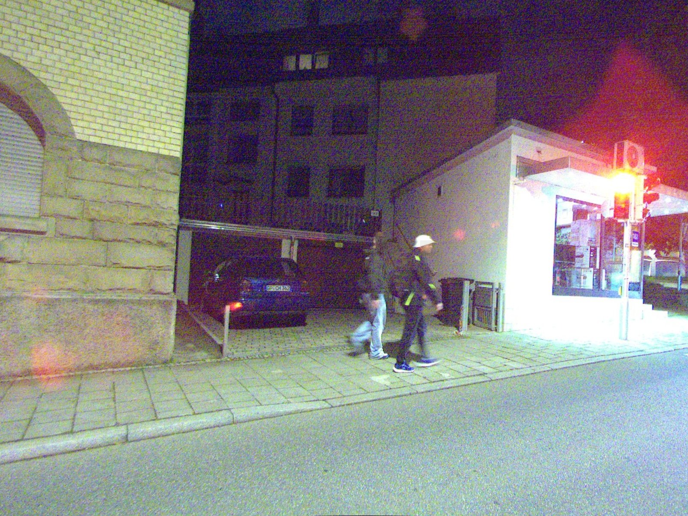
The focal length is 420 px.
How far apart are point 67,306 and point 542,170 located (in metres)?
8.81

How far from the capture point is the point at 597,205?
30.1 feet

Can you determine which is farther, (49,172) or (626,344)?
(626,344)

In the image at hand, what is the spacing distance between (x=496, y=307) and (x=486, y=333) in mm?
873

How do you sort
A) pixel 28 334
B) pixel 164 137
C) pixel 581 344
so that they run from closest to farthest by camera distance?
1. pixel 28 334
2. pixel 164 137
3. pixel 581 344

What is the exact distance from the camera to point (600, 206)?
9.08 metres

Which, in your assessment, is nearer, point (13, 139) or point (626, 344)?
point (13, 139)

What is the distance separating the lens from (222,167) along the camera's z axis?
1987 centimetres

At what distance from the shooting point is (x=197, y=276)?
1217cm

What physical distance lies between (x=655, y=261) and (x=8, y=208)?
5609cm

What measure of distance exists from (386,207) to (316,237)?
5.30 m

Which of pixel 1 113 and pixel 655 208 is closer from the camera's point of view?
pixel 1 113

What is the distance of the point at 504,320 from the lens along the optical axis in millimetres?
8730

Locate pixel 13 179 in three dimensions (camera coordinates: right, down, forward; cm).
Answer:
(-388, -88, 520)

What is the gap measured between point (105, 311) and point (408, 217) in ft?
35.9

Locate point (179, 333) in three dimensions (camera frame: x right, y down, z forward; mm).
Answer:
(-2785, 1232, 7377)

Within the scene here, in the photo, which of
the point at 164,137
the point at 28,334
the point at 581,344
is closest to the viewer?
the point at 28,334

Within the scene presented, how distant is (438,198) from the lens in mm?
12317

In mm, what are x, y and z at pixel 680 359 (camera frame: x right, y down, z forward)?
(5486, 1585, 6618)

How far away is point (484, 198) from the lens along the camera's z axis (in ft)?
31.6

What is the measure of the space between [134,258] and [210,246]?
6.77m

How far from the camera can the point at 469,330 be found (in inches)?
325

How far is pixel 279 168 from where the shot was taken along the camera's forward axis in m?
19.5
